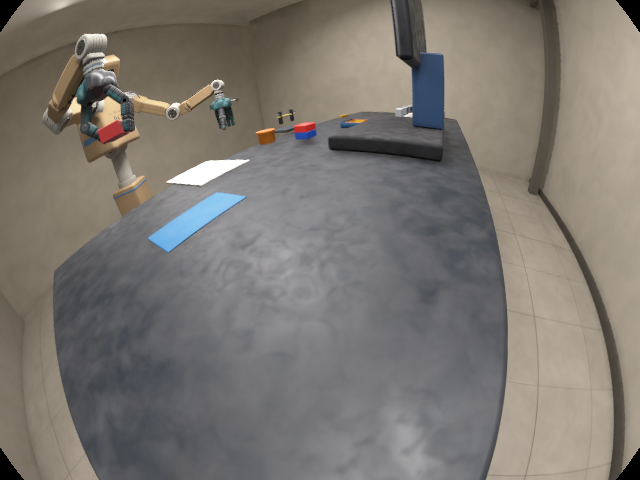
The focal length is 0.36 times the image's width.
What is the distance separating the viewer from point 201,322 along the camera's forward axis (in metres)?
0.231

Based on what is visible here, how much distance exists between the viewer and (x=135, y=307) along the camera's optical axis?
0.818ft

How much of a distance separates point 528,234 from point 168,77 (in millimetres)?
5501

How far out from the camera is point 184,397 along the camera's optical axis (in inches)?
6.11

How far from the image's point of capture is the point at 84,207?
207.2cm

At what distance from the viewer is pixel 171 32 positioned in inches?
87.14

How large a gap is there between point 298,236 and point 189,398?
0.872 ft

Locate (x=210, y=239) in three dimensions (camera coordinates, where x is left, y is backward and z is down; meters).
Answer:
(0.192, -0.373, -0.001)

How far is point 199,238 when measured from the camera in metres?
0.380

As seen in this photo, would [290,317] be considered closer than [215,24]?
Yes

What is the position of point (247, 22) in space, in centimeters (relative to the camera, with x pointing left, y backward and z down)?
(157.4, -321.1, -472.1)

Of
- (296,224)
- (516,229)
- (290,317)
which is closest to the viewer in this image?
(290,317)

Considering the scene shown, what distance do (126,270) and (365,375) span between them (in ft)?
1.423

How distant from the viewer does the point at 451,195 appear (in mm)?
420

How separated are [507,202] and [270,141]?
2776mm

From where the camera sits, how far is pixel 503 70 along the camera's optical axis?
6.378ft

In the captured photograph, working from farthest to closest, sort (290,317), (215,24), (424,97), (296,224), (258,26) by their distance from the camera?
1. (258,26)
2. (215,24)
3. (424,97)
4. (296,224)
5. (290,317)

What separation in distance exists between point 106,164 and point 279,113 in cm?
320.7

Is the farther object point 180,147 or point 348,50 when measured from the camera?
point 180,147

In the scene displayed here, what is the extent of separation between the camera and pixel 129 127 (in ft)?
1.205

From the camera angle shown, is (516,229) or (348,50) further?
(348,50)

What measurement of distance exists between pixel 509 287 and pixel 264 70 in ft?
17.549

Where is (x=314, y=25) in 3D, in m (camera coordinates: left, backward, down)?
(0.099, -2.855, -3.858)
